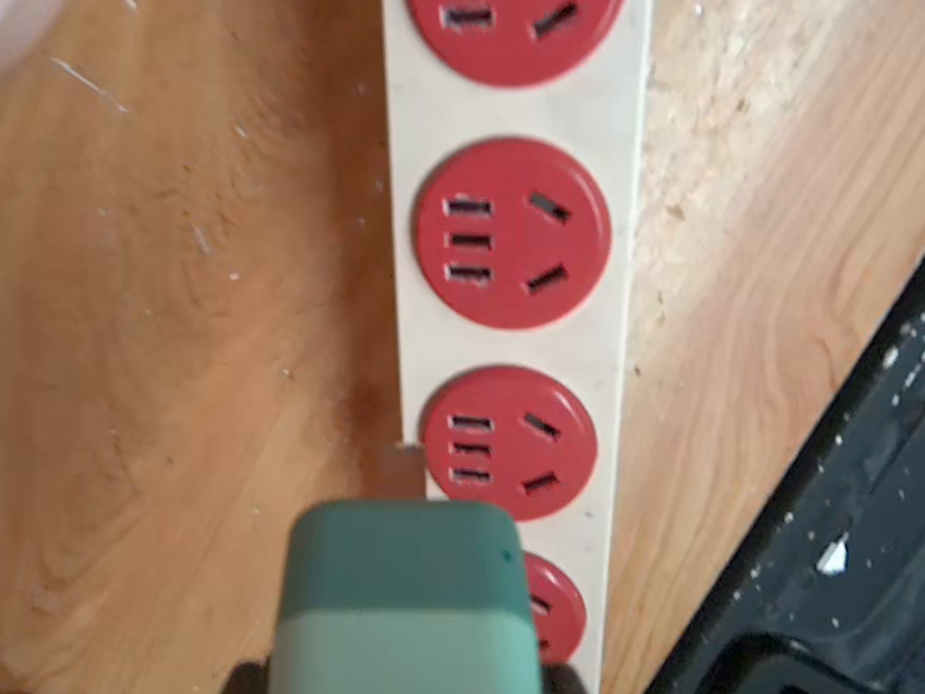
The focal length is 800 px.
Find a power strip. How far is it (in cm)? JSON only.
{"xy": [515, 105], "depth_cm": 14.2}
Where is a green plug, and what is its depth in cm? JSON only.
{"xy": [403, 585], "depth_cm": 7.9}
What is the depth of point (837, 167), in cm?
21.0
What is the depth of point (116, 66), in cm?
19.6
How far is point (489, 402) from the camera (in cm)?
16.2
